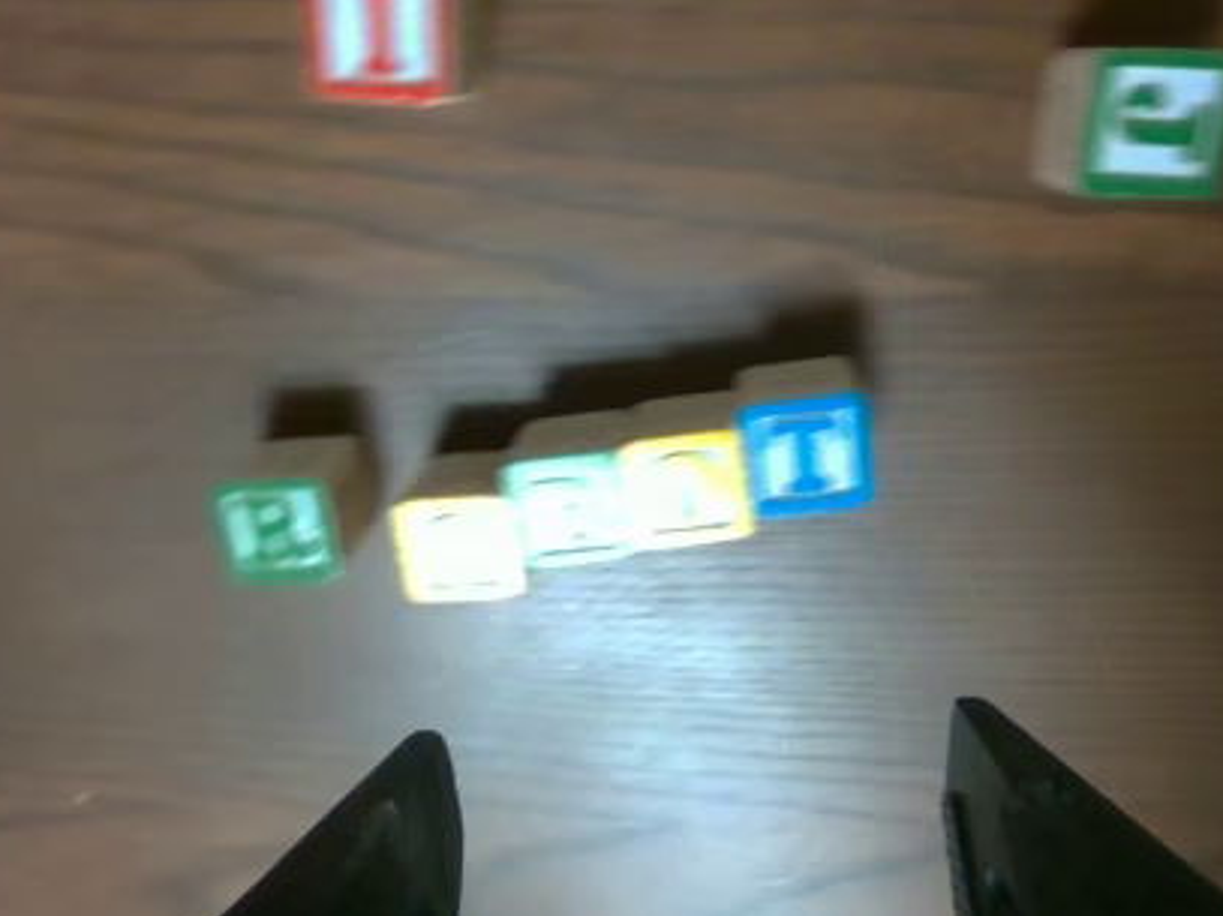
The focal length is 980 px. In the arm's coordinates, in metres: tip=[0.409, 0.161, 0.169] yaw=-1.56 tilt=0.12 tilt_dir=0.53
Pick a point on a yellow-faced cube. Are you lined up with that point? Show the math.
Yellow-faced cube: pixel (686, 482)
Going straight down, the gripper lands at: (716, 357)
Error right in the image: about -0.006 m
Error up in the image: about -0.024 m
Image right, in the arm's axes = (cos(yaw), sin(yaw)) = (cos(-1.56), sin(-1.56)) = (0.011, -1.000)
Image up, in the arm's axes = (-sin(yaw), cos(yaw)) = (1.000, 0.011)
Move = error right * image right + error up * image up = -0.006 * (0.011, -1.000) + (-0.024) * (1.000, 0.011) = (-0.024, 0.006) m
Goal = tip + move = (0.409, 0.161) + (-0.024, 0.006) = (0.385, 0.167) m
Length of the move = sqrt((-0.024)^2 + 0.006^2) = 0.025 m
Lined up (within 0.02 m)? 0.025 >= 0.02, so no
